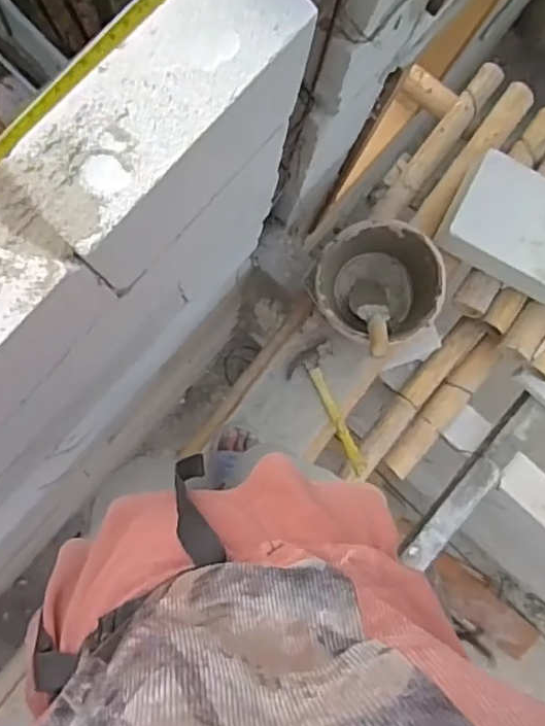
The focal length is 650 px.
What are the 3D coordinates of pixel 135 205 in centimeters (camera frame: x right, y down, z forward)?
(-10.8, -12.6, 51.5)

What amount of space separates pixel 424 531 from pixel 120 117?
1.171m

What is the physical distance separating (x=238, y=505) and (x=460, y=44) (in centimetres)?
148.7

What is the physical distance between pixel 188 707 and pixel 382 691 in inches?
3.36

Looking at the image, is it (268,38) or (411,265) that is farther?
(411,265)

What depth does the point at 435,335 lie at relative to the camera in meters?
1.415

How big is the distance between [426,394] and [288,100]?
3.040 feet

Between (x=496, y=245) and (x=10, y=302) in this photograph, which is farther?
(x=496, y=245)

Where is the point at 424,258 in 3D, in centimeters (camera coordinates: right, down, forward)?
(28.9, -19.7, 121.4)

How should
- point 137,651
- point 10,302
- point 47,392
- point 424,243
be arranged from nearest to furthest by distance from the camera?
point 137,651, point 10,302, point 47,392, point 424,243

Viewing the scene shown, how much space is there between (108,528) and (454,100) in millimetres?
1240

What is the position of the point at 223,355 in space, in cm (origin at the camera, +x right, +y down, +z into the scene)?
(-22.0, -3.4, 289.7)

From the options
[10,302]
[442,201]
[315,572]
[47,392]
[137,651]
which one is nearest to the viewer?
[137,651]

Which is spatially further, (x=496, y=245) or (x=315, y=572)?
(x=496, y=245)

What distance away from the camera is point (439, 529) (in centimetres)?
142.0

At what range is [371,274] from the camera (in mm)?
1341

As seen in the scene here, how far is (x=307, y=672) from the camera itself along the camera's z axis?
339 millimetres

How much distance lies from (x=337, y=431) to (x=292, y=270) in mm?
398

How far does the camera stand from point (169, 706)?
0.924 feet

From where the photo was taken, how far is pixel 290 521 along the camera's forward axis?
47.8cm

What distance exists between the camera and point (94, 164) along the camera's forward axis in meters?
0.507

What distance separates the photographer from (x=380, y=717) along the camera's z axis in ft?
0.862

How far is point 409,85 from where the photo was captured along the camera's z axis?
4.686 feet
